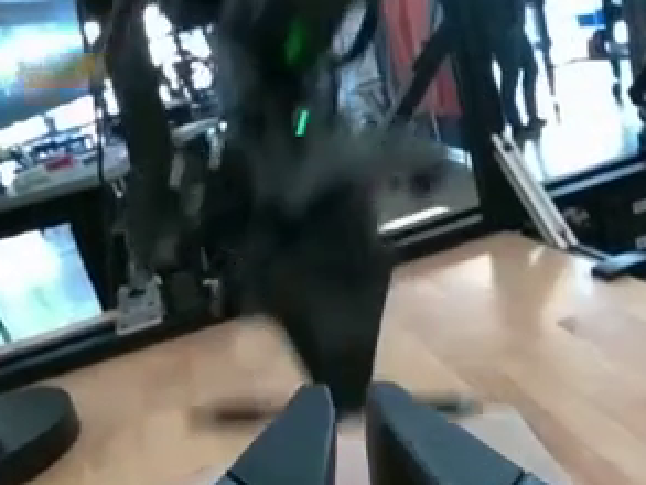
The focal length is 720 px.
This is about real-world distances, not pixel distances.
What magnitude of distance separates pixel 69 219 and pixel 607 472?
0.93 metres

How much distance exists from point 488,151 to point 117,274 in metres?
0.60

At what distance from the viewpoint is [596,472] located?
37.4 cm

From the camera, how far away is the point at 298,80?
32.3 cm

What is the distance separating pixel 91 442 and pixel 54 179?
26.47 inches

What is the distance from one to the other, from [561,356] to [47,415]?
39.8cm

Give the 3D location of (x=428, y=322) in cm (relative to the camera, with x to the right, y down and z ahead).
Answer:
(8.9, 6.9, 61.1)

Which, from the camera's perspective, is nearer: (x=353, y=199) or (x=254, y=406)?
(x=353, y=199)

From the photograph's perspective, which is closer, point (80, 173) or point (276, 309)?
point (276, 309)

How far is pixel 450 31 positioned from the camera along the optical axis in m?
0.76

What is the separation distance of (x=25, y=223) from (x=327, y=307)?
3.107 ft

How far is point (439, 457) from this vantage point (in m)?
0.08

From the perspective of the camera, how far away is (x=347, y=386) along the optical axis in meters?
0.31

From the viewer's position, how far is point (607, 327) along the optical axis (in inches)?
20.66

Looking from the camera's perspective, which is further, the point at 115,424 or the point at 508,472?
the point at 115,424

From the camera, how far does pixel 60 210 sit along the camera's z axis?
43.45 inches

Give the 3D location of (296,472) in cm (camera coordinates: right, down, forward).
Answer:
(-0.3, 2.4, 7.4)

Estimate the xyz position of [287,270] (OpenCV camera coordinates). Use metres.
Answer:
(-0.016, 0.012, 0.306)

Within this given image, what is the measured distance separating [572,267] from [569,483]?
1.035 feet

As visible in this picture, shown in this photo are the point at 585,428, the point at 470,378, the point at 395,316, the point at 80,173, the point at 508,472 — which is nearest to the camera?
the point at 508,472

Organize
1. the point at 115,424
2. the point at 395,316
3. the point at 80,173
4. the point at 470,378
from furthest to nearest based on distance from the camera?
the point at 80,173 > the point at 395,316 > the point at 115,424 > the point at 470,378

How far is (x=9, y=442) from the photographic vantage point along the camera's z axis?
0.53 metres

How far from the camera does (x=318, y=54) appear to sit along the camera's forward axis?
0.32m
